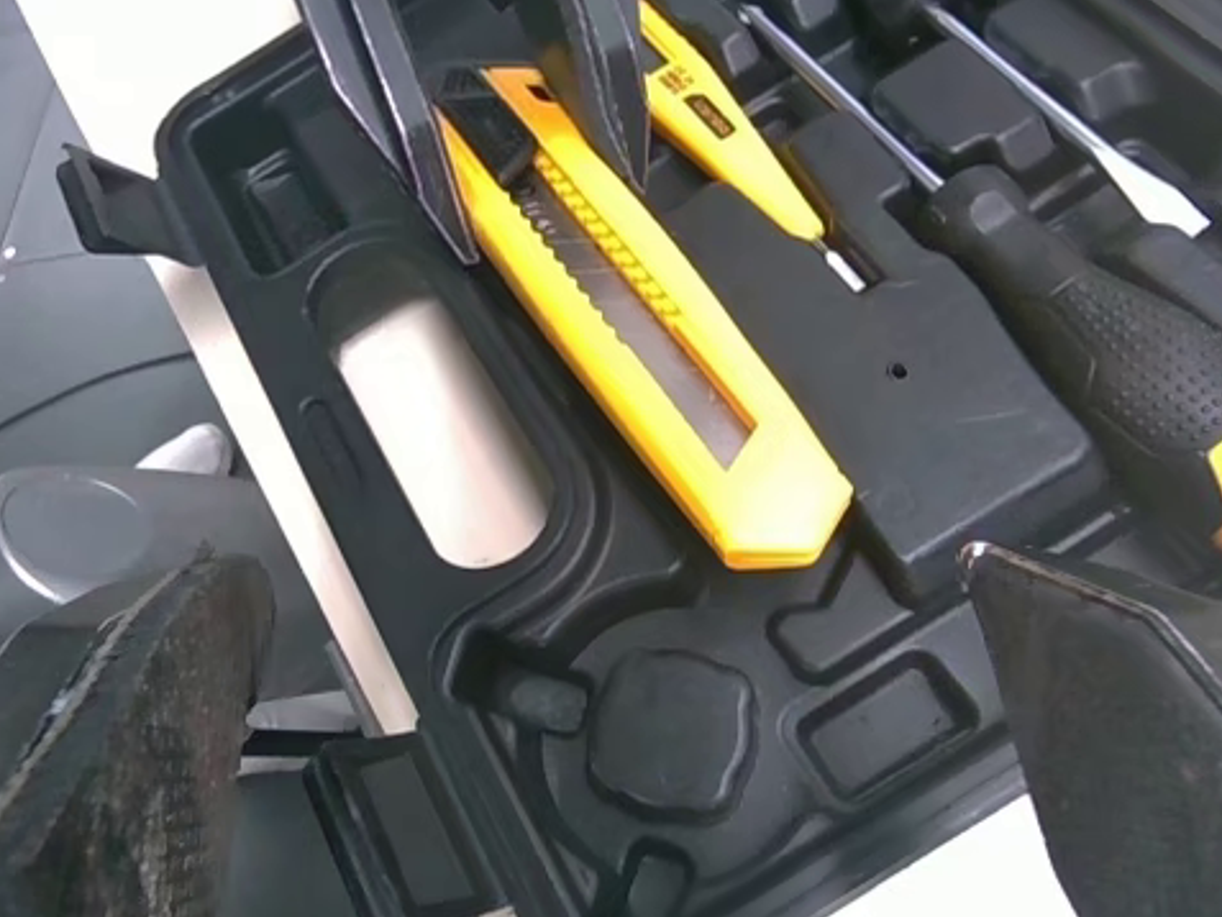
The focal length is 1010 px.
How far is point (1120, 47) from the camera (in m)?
0.187
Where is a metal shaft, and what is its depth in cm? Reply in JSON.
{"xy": [757, 19], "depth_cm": 21.9}
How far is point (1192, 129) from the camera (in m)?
0.180
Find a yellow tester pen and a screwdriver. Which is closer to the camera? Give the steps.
Yellow tester pen: pixel (595, 270), depth ≈ 19.8 cm
Screwdriver: pixel (1182, 416), depth ≈ 15.5 cm
Comparison: 15.5 < 19.8
Answer: screwdriver
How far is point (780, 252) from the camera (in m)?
0.189
